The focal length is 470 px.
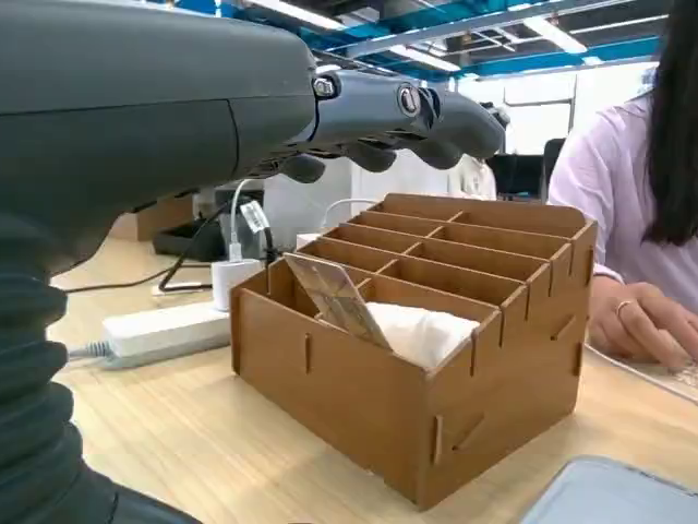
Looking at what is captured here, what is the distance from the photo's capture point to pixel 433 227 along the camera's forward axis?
1.102 ft

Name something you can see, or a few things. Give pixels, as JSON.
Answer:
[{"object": "white wad", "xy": [419, 329]}]

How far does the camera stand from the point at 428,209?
35.9 cm

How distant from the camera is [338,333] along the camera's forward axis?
0.806 ft

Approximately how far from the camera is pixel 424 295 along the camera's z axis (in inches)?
10.38
